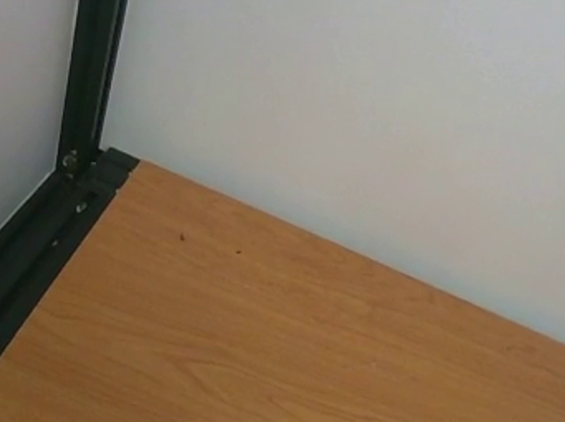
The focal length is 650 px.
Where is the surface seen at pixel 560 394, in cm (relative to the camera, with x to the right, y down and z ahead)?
(24.7, 16.3, 56.7)

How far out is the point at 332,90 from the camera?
0.545 m

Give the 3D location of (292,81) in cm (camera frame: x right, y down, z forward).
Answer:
(0.8, -10.5, 54.9)

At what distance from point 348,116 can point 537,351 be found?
0.281 m

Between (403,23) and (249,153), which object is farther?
(249,153)

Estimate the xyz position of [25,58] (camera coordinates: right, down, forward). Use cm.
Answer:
(-18.5, -10.9, 47.3)

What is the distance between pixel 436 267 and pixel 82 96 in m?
0.359

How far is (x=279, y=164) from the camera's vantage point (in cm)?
59.3

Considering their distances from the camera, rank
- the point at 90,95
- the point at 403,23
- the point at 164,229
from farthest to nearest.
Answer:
1. the point at 90,95
2. the point at 164,229
3. the point at 403,23

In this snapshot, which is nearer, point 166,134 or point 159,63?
point 159,63

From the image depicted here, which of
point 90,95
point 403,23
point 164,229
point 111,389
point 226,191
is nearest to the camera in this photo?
point 111,389

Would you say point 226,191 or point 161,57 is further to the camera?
point 226,191

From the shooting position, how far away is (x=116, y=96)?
59.2 cm

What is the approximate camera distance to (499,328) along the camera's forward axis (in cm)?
60.5

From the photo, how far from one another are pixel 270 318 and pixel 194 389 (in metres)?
0.098

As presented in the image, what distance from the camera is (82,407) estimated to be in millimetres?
392

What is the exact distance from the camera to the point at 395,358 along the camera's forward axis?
525mm

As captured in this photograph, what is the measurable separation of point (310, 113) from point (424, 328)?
211 millimetres

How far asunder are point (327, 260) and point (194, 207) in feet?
0.419

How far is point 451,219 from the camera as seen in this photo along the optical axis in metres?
0.585

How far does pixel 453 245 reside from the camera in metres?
0.601

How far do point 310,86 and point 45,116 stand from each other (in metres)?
0.223

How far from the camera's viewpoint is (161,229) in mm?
540
